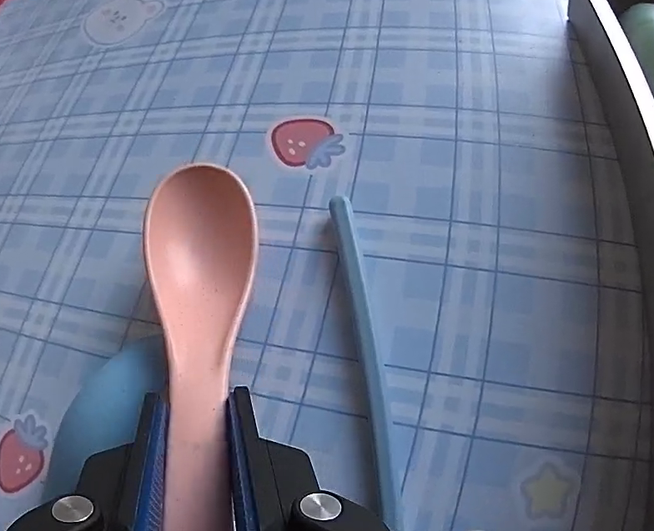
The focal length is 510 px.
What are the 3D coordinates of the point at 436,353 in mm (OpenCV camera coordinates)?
(33, 25, 147)

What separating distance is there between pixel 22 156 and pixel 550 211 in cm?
24.2

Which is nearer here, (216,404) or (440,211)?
(216,404)

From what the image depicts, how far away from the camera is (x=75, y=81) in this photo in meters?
0.249

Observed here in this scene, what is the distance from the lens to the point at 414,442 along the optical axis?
5.36 inches

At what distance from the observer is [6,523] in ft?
0.458

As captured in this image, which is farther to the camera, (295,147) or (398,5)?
(398,5)

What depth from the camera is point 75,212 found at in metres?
0.201

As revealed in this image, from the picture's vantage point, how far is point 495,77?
0.626 feet

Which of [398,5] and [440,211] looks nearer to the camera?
[440,211]

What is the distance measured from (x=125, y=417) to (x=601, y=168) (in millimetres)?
174

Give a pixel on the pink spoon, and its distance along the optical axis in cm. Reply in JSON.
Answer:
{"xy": [198, 335], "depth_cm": 13.4}

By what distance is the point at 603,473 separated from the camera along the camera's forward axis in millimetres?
121

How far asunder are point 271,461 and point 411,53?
0.176m

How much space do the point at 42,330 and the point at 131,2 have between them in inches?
8.63

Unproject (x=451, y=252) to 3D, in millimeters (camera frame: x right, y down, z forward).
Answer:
(40, -4, 161)

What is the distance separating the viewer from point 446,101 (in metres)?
0.189

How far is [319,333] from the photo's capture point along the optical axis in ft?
0.512
